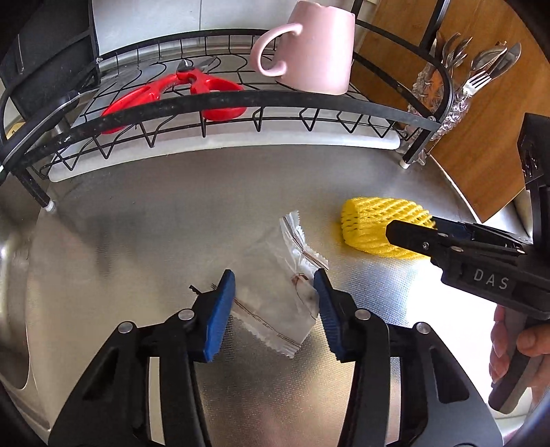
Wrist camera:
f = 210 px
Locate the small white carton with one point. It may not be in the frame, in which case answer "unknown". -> unknown
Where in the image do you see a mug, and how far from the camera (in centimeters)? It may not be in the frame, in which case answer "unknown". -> x=309, y=48, 15 centimeters
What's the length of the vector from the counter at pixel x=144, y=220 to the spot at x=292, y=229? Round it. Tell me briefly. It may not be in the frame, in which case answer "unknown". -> Somewhere around 11 centimeters.
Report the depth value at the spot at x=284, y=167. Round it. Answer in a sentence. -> It's about 18 centimeters away.
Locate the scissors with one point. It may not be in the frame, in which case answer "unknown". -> x=199, y=84
